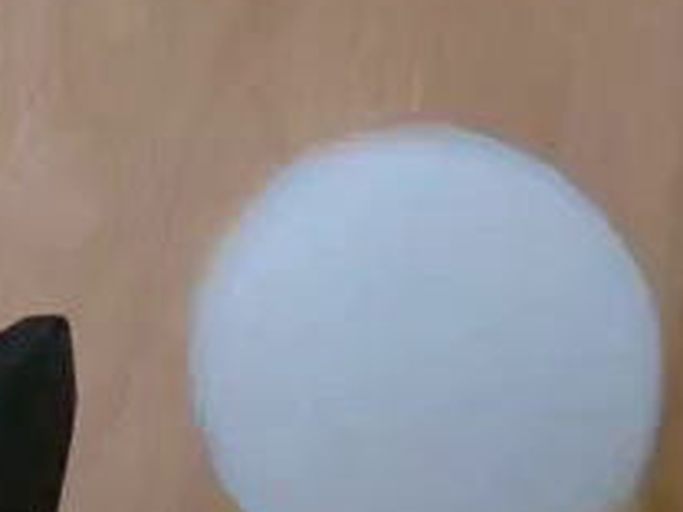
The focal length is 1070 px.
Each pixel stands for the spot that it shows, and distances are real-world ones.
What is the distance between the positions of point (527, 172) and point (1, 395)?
5.3 centimetres

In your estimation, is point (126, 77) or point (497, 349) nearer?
point (497, 349)

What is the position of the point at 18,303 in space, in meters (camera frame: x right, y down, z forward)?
(-0.053, 0.008, 0.172)

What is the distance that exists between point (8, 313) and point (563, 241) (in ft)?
0.339

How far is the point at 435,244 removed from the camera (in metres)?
0.103

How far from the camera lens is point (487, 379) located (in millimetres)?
99

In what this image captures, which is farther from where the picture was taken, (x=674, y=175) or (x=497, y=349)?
(x=674, y=175)

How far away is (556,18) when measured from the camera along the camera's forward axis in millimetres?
176

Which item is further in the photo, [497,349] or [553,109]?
[553,109]

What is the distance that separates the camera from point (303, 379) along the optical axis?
3.94 inches

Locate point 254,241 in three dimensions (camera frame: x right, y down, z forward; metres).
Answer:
(-0.009, -0.002, 0.103)

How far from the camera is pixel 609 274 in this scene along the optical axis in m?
0.101

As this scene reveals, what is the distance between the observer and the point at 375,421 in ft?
0.325

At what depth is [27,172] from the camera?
0.580ft

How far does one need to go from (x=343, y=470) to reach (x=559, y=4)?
10.6cm

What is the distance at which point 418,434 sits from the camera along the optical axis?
99mm

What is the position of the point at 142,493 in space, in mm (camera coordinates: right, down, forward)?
(-31, 36, 165)

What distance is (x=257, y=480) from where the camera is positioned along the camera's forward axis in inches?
3.87

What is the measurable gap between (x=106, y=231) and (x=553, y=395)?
3.78 inches

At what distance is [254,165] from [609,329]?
8.6 centimetres

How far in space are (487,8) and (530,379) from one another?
0.094 metres
